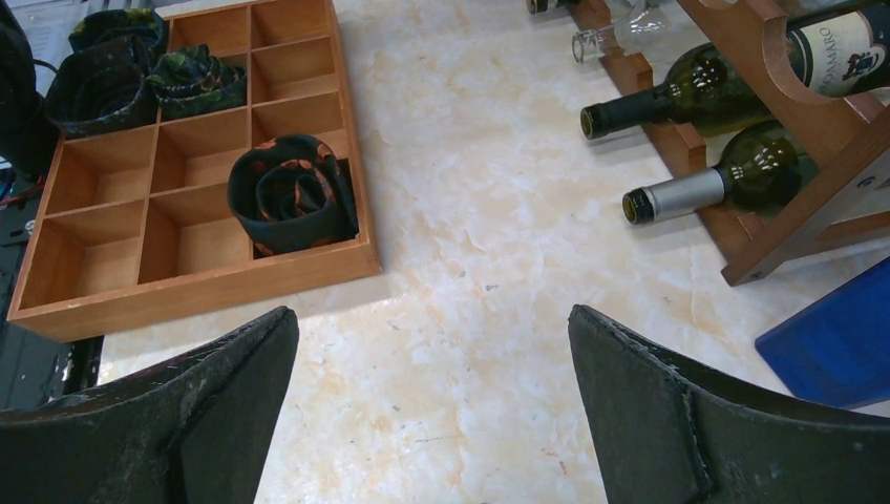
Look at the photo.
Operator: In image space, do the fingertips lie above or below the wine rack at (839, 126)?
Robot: Below.
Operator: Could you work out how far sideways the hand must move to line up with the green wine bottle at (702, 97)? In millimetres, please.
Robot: right 223
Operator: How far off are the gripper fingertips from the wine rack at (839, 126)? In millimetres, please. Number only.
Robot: 251
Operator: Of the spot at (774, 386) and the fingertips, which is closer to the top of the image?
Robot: The fingertips.
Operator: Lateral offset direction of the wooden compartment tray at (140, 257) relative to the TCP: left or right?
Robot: left
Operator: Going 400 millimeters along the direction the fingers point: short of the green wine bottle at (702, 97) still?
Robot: No.
